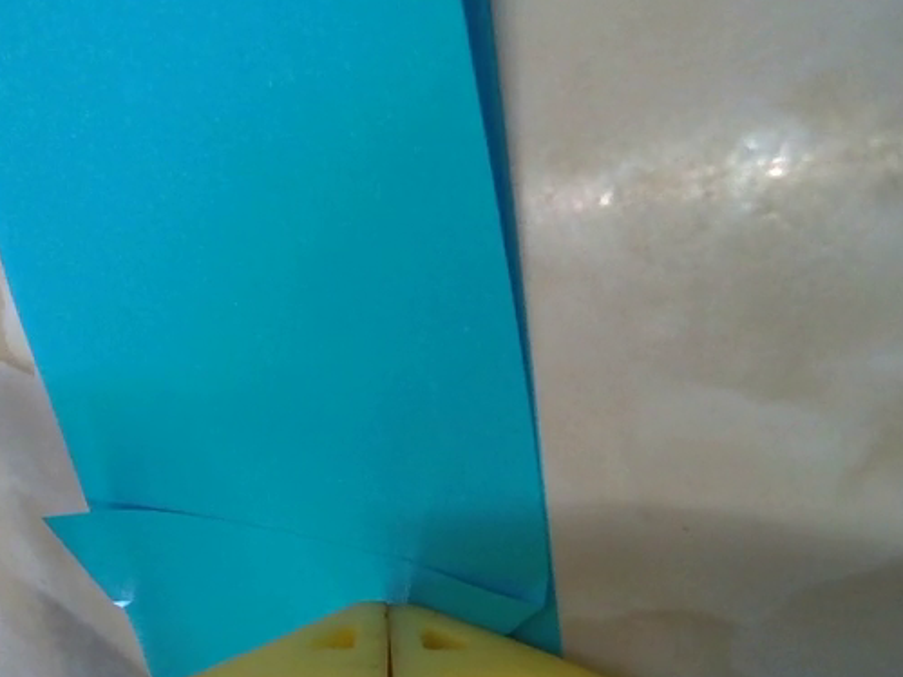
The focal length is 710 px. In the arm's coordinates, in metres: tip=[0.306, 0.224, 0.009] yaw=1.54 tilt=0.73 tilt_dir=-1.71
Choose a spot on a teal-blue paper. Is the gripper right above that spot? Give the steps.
Teal-blue paper: at (219, 127)
Going straight down, the gripper lands at: (396, 632)
Error right in the picture ≈ -0.029 m
Error up in the picture ≈ 0.063 m
Picture right, in the arm's axes = (cos(yaw), sin(yaw)) = (cos(1.54), sin(1.54)) = (0.031, 1.000)
Picture up, in the arm's axes = (-sin(yaw), cos(yaw)) = (-1.000, 0.031)
Move = error right × picture right + error up × picture up = -0.029 × (0.031, 1.000) + 0.063 × (-1.000, 0.031) = (-0.064, -0.027) m
Goal = tip + move = (0.306, 0.224) + (-0.064, -0.027) = (0.242, 0.197) m
Length of the move = √((-0.064)² + (-0.027)²) = 0.069 m
Lined up (within 0.02 m)? 0.069 ≥ 0.02, so no
